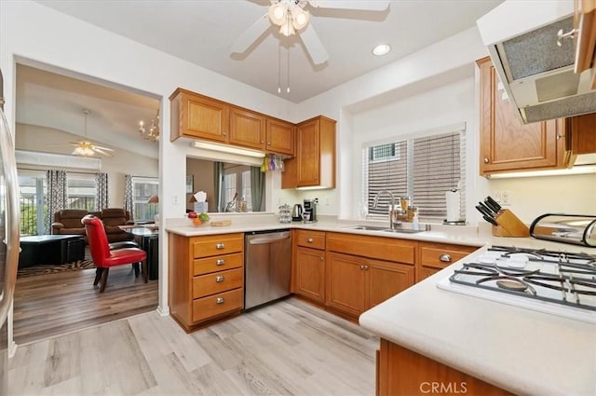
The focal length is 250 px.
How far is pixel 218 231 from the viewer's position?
7.61 feet

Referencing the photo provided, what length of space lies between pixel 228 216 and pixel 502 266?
274 centimetres

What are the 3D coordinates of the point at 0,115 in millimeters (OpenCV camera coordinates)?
(-1177, -328, 1005)

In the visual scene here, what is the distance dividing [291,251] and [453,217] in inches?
66.3

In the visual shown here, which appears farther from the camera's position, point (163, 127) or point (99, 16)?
point (163, 127)

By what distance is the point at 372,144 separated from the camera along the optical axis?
3219 millimetres

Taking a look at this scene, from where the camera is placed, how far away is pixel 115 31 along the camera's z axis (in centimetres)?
231

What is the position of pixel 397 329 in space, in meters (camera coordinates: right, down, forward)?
(0.21, 0.28, 0.53)

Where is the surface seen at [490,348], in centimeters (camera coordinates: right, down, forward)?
(34, 27, 45)

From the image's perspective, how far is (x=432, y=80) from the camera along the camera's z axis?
99.7 inches

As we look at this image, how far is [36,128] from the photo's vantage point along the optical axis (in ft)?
20.3

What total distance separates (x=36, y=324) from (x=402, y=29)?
4231mm

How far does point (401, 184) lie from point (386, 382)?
264 cm

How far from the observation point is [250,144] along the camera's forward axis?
3.01 metres

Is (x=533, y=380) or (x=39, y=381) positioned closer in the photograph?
(x=533, y=380)

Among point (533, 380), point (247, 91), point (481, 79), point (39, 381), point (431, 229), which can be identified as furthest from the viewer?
point (247, 91)

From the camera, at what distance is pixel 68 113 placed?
16.9ft

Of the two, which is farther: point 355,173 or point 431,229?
point 355,173

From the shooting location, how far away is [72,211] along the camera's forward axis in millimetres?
6250

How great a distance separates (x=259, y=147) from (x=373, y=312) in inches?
107

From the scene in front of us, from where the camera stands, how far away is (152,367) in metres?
1.74

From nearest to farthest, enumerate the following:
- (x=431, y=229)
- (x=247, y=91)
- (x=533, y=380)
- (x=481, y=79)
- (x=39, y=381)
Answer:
(x=533, y=380), (x=39, y=381), (x=481, y=79), (x=431, y=229), (x=247, y=91)

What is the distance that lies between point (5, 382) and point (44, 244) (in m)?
4.20
